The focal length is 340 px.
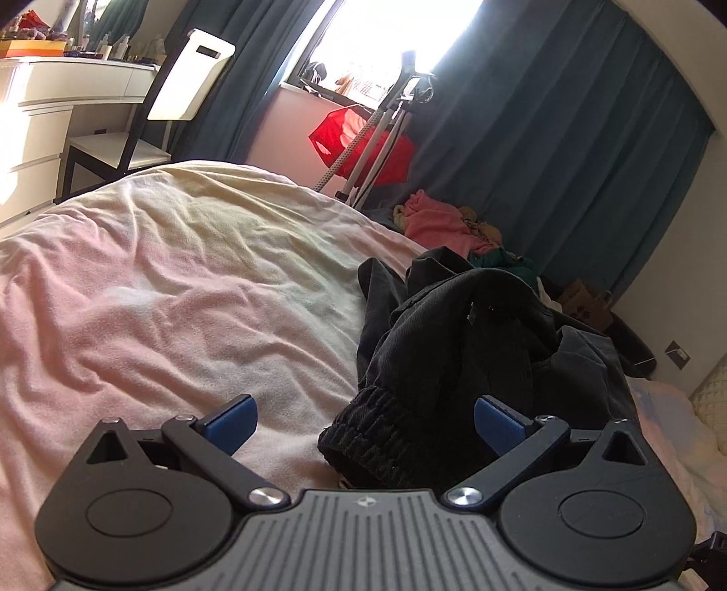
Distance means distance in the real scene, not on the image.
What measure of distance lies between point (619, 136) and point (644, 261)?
2.901ft

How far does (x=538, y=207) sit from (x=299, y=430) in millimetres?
1905

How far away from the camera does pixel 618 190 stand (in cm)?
158.6

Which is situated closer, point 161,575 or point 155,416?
point 161,575

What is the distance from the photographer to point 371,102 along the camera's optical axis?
157.9cm

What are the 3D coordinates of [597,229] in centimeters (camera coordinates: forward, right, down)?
(172.8, 139.1, -55.8)

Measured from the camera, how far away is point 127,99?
884mm

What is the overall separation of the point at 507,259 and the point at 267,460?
145.5 centimetres

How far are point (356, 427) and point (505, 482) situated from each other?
0.465 feet

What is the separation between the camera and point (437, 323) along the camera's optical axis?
0.721 feet

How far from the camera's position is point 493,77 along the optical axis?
1327 mm

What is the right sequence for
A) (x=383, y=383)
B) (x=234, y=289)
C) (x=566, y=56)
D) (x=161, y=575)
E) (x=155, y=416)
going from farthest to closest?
1. (x=566, y=56)
2. (x=234, y=289)
3. (x=383, y=383)
4. (x=155, y=416)
5. (x=161, y=575)

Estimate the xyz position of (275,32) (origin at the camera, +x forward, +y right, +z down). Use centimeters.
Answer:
(122.3, -47.9, -144.5)

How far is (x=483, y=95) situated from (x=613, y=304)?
162.3 centimetres

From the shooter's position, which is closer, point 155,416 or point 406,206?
point 155,416

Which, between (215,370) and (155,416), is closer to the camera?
(155,416)

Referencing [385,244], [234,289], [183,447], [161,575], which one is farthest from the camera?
[385,244]

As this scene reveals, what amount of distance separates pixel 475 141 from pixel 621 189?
1.022 m

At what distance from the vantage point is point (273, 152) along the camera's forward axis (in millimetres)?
1628

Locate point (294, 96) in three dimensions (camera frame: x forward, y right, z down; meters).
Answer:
(1.498, -0.400, -1.172)

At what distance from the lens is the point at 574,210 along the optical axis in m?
1.652

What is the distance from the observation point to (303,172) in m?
1.679

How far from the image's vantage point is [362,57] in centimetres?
148.6
